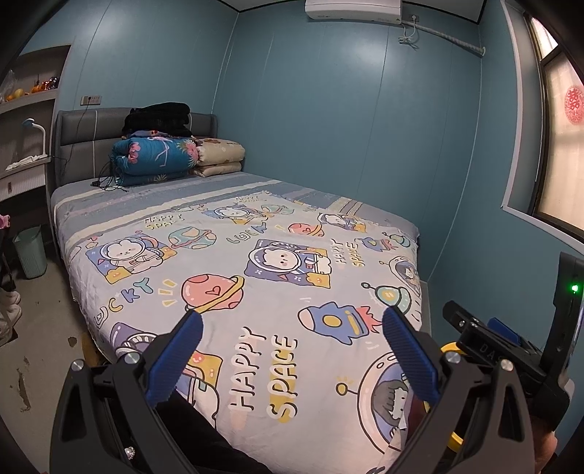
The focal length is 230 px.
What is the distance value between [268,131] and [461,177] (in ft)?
5.930

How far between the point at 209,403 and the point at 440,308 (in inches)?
55.75

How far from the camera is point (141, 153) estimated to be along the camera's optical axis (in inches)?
43.68

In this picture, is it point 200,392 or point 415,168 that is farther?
point 415,168

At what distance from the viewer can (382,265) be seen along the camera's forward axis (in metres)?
0.782

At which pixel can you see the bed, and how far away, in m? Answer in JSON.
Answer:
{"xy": [226, 262], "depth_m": 0.643}

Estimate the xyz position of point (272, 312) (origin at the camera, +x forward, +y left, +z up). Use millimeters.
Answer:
(485, 45, -143)

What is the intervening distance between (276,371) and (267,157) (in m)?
2.079

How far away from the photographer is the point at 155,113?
118.8 cm

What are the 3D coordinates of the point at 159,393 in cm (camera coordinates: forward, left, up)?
(6.2, 5.2, -5.7)

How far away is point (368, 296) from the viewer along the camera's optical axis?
59.7cm

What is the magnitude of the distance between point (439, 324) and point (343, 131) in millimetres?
1629

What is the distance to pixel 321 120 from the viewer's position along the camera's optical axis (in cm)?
173.6

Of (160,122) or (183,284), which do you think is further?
(160,122)

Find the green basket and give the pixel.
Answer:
(31, 251)

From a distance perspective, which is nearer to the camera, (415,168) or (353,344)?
(353,344)

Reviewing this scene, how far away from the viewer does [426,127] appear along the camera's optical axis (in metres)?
1.353

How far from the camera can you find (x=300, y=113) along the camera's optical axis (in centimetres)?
179.6

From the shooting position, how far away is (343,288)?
0.620 metres
